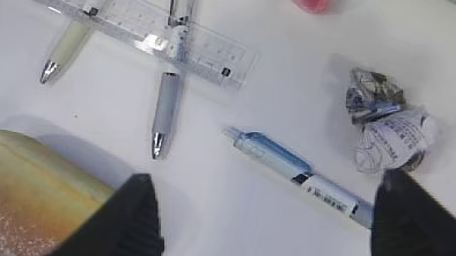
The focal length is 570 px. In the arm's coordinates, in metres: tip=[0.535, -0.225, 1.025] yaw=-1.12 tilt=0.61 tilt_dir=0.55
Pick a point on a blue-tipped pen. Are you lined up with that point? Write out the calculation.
Blue-tipped pen: at (300, 175)
Spot straight below the gripper: (282, 179)
Gap right in the picture ≈ 0.011 m
Gap up in the picture ≈ 0.002 m
Picture right, in the arm's axes = (cos(yaw), sin(yaw)) = (cos(-1.12), sin(-1.12)) = (0.436, -0.900)
Picture up, in the arm's axes = (-sin(yaw), cos(yaw)) = (0.900, 0.436)
Move = gap right × picture right + gap up × picture up = 0.011 × (0.436, -0.900) + 0.002 × (0.900, 0.436) = (0.007, -0.009) m
Target = tip + move = (0.535, -0.225) + (0.007, -0.009) = (0.542, -0.234) m
Length of the move = √(0.007² + (-0.009)²) = 0.011 m
Lined up (within 0.02 m)? 0.011 < 0.02, so yes
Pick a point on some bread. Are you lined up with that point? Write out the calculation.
Bread: at (29, 195)
Spot straight below the gripper: (282, 179)
Gap right in the picture ≈ -0.134 m
Gap up in the picture ≈ -0.005 m
Picture right, in the arm's axes = (cos(yaw), sin(yaw)) = (cos(-1.12), sin(-1.12)) = (0.436, -0.900)
Picture up, in the arm's axes = (-sin(yaw), cos(yaw)) = (0.900, 0.436)
Move = gap right × picture right + gap up × picture up = -0.134 × (0.436, -0.900) + (-0.005) × (0.900, 0.436) = (-0.063, 0.118) m
Target = tip + move = (0.535, -0.225) + (-0.063, 0.118) = (0.472, -0.107) m
Length of the move = √((-0.063)² + 0.118²) = 0.134 m
Lined up (within 0.02 m)? 0.134 ≥ 0.02, so no
